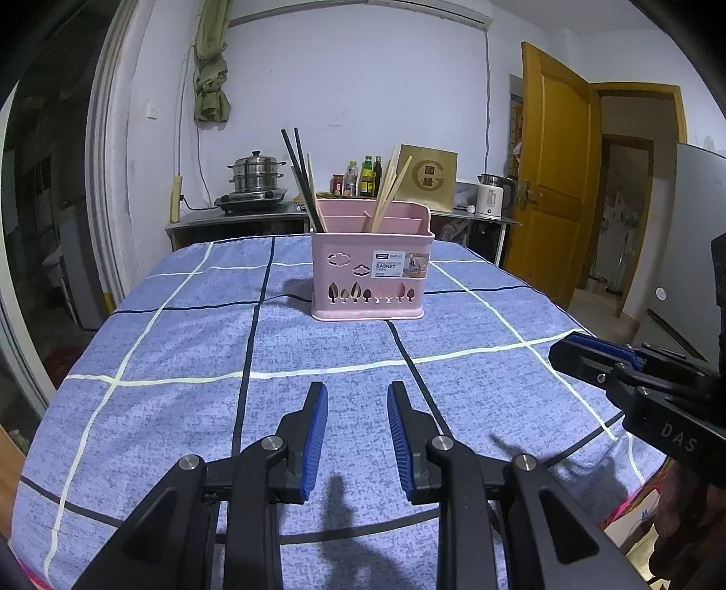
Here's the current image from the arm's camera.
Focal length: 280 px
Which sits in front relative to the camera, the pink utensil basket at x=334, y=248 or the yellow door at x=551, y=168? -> the pink utensil basket
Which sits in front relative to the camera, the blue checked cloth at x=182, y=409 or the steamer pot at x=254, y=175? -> the blue checked cloth
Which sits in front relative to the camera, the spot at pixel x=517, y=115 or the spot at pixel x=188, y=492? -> the spot at pixel x=188, y=492
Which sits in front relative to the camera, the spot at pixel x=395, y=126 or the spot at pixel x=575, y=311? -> the spot at pixel x=395, y=126
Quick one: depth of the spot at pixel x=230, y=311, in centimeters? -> ~33.9 centimeters
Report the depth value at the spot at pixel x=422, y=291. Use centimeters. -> ~35.0 centimeters
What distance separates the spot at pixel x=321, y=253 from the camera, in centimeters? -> ~30.7 centimeters
